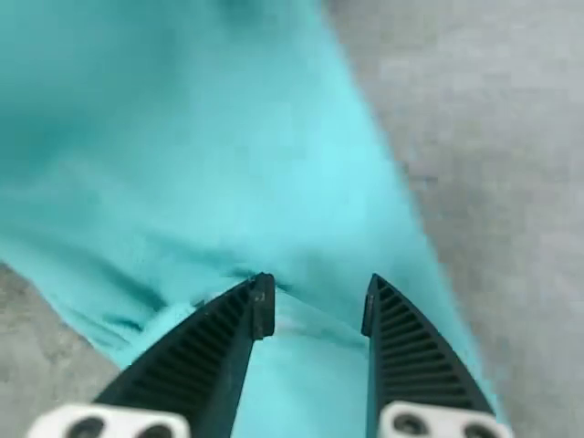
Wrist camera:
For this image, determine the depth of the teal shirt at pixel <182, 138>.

~16.4 centimetres

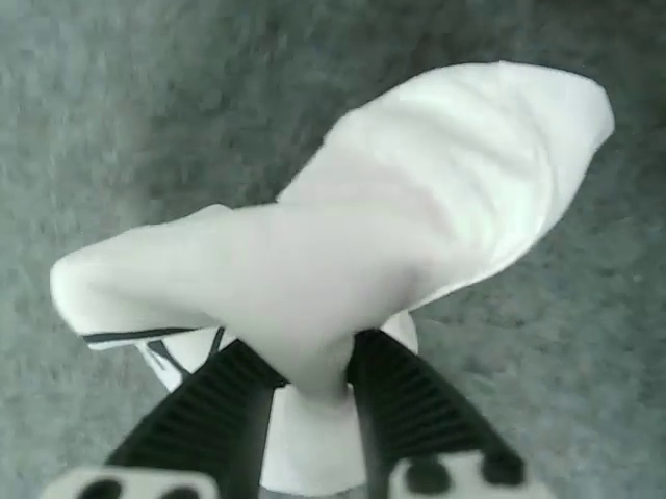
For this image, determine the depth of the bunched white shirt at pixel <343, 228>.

~11.5 centimetres

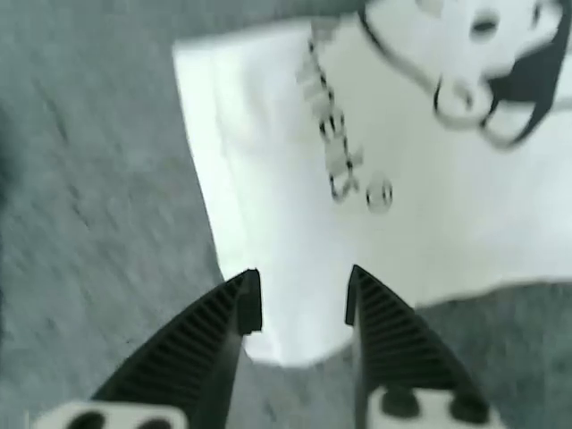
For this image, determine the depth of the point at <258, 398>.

~21.3 centimetres

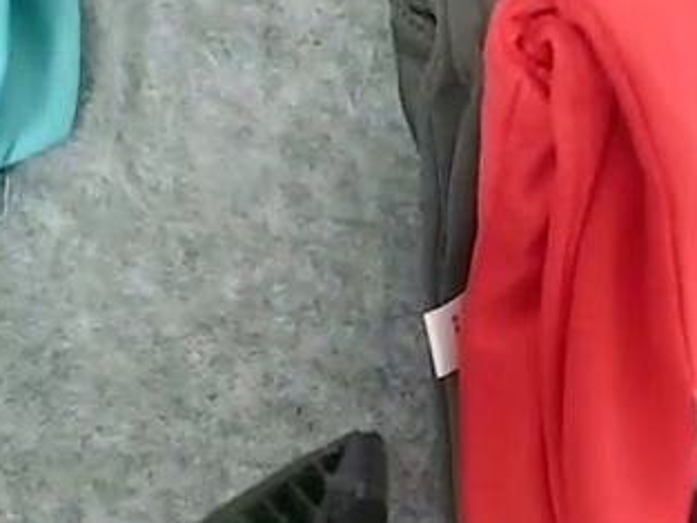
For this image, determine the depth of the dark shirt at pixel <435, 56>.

~19.3 centimetres

